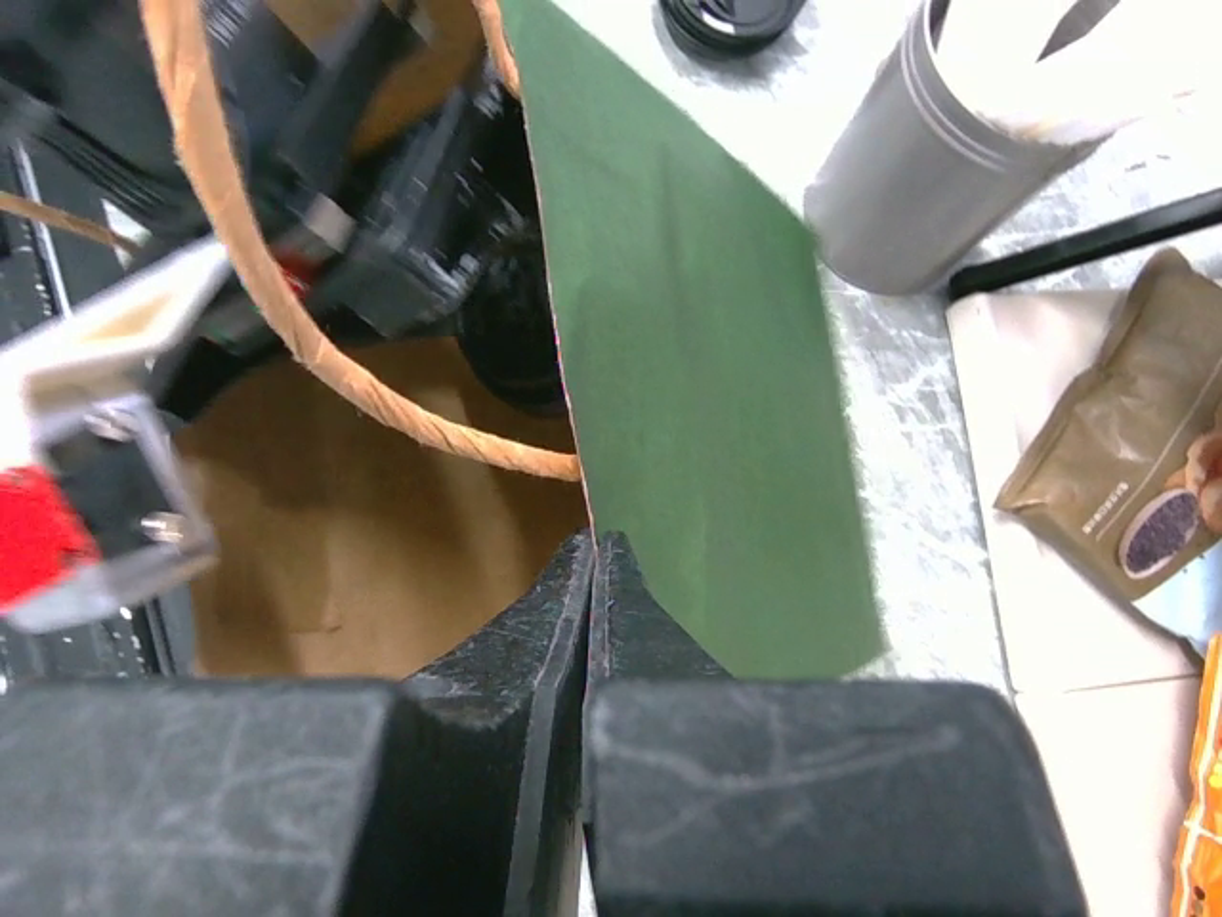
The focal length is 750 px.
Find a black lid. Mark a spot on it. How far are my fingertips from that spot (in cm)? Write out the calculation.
Where the fingertips would meet: pixel (598, 547), depth ~ 14.9 cm
Black lid: pixel (722, 29), depth ~ 46.0 cm
Ahead = object depth - fingertip depth = 46.0 - 14.9 = 31.1 cm
Right of the fingertips ~ 6.5 cm
Down from the fingertips ~ -28.0 cm
Total distance = sqrt(ahead**2 + right**2 + down**2) = sqrt(31.1**2 + 6.5**2 + (-28.0)**2) = 42.3 cm
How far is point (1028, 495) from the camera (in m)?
0.401
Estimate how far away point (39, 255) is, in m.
0.422
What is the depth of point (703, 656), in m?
0.086
